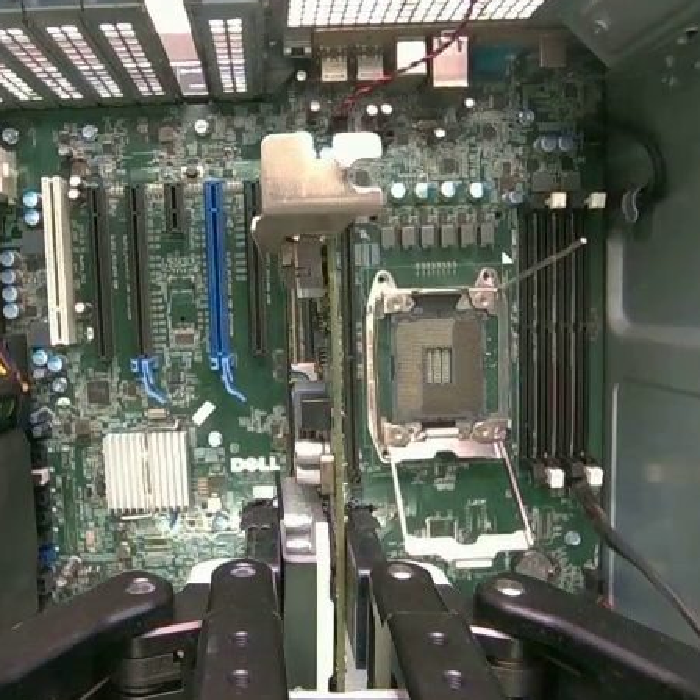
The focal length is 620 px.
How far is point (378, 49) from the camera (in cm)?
30.0
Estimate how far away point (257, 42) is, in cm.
24.9
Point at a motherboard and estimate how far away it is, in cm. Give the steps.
Position in the image: (407, 349)
Edge pixels: (8, 329), (598, 316)
Apparent span = sqrt((598 - 8)^2 + (329 - 316)^2) = 590 px
Physical span ≈ 31.6 cm
Distance from the camera = focal length * physical span / apparent span = 620 * 31.6 / 590 = 33.2 cm
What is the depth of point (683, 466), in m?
0.272
